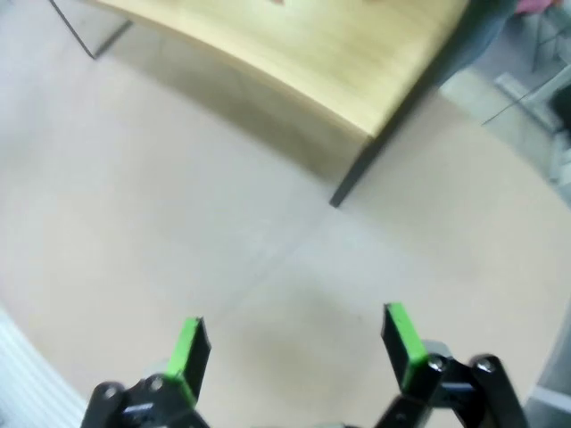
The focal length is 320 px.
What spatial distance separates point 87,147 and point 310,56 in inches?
12.33

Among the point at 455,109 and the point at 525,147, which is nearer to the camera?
the point at 455,109

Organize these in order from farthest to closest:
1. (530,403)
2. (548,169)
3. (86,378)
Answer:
(548,169)
(530,403)
(86,378)

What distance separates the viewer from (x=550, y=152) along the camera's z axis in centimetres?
138.6

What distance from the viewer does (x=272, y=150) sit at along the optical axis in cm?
35.3

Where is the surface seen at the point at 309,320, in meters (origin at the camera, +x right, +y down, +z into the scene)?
(0.025, 0.105, 0.327)

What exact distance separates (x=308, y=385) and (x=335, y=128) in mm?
290

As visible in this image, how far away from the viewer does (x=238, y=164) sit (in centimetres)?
35.0

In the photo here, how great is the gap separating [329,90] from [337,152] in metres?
0.168

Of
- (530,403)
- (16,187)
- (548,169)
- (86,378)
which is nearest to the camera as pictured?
(86,378)

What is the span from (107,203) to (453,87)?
5.440 ft

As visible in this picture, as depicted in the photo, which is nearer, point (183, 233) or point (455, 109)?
point (183, 233)

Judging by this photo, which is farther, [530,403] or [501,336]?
[530,403]

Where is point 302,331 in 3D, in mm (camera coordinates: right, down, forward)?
(18, 117, 325)

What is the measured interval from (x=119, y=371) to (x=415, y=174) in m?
0.417

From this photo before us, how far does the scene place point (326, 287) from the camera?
332 mm

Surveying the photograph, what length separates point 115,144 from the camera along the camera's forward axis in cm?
35.2

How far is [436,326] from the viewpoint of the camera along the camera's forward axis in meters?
0.325

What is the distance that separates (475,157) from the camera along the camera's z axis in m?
0.359

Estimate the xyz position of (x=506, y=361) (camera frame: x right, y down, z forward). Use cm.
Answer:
(28.5, 18.2, 31.6)

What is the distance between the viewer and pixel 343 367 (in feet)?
1.045

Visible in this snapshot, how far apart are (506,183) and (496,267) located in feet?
0.372

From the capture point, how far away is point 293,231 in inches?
13.40
